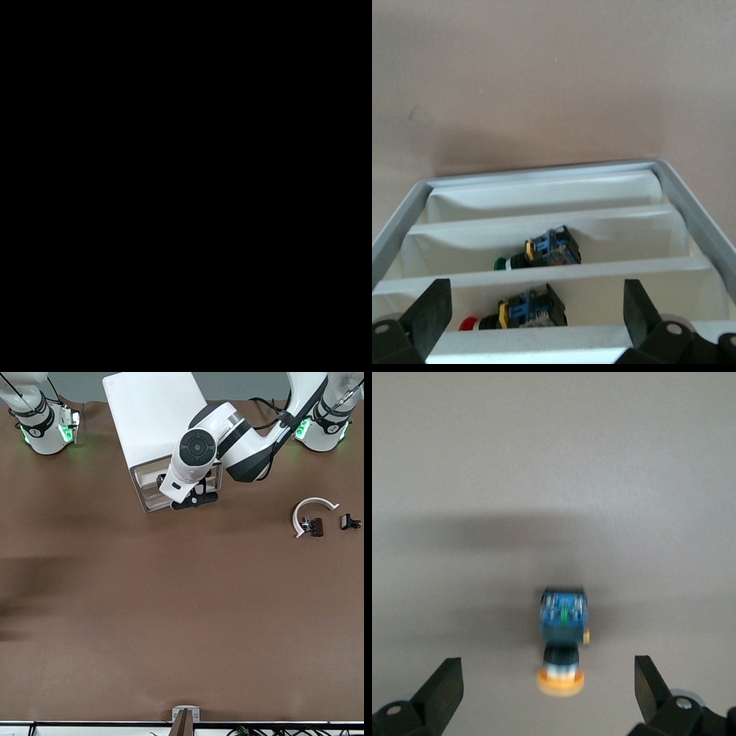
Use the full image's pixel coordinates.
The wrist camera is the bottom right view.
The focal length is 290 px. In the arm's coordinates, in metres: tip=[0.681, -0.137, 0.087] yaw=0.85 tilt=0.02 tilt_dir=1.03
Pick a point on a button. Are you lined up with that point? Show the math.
Button: at (561, 646)
Going straight down, the gripper lands at: (551, 624)
Error right in the picture ≈ 0.008 m
Error up in the picture ≈ -0.021 m
Picture right, in the arm's axes = (cos(yaw), sin(yaw)) = (cos(0.85), sin(0.85)) = (0.660, 0.751)
Picture up, in the arm's axes = (-sin(yaw), cos(yaw)) = (-0.751, 0.660)
Move = error right × picture right + error up × picture up = 0.008 × (0.660, 0.751) + (-0.021) × (-0.751, 0.660) = (0.021, -0.008) m
New position = tip + move = (0.681, -0.137) + (0.021, -0.008) = (0.702, -0.145) m
Distance to move = √(0.021² + (-0.008)²) = 0.022 m
Lined up (within 0.02 m)? 0.022 ≥ 0.02, so no
